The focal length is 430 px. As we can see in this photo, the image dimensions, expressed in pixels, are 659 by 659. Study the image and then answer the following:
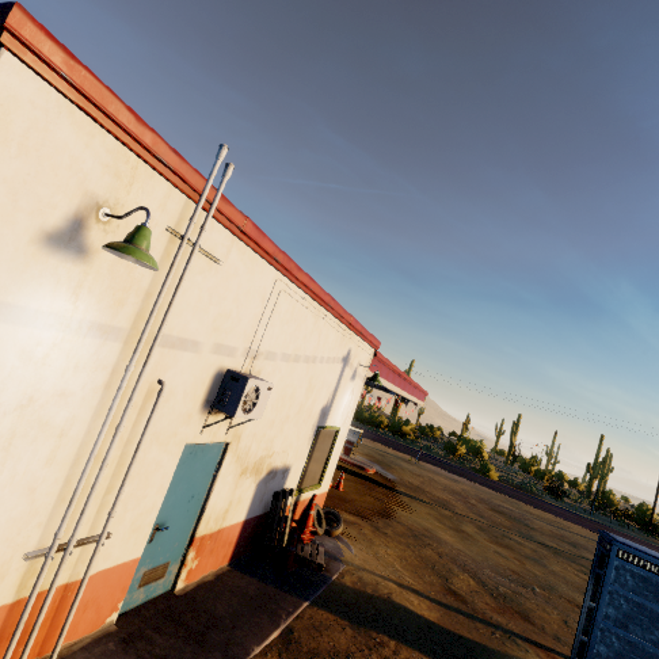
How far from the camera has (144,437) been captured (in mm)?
4569

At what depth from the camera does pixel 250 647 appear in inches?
235

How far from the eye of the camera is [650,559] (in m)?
8.17

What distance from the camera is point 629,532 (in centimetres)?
3767

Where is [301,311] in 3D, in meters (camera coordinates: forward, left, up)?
(7.49, 0.51, 0.34)

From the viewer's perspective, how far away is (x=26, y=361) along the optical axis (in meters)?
3.22

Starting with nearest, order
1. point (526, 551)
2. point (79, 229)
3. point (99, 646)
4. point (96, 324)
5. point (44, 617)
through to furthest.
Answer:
1. point (79, 229)
2. point (96, 324)
3. point (44, 617)
4. point (99, 646)
5. point (526, 551)

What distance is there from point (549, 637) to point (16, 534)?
11405mm

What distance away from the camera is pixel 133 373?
4303 mm

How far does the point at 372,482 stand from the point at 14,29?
803 inches

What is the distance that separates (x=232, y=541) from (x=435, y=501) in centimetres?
1602

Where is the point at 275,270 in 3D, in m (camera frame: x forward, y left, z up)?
(6.29, 0.81, 0.88)

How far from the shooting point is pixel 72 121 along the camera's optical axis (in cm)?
294

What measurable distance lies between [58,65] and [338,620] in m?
8.41

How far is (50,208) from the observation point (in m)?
3.00

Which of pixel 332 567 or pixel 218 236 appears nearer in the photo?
pixel 218 236

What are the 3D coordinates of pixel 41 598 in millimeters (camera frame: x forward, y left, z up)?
(4113, 2753, -2541)

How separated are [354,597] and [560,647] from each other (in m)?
5.10

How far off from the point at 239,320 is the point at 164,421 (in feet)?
5.21

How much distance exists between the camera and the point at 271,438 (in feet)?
25.9

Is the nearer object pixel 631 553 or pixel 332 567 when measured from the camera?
pixel 631 553

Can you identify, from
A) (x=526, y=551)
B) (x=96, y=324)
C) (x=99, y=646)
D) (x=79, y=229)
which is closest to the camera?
(x=79, y=229)

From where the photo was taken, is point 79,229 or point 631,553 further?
point 631,553
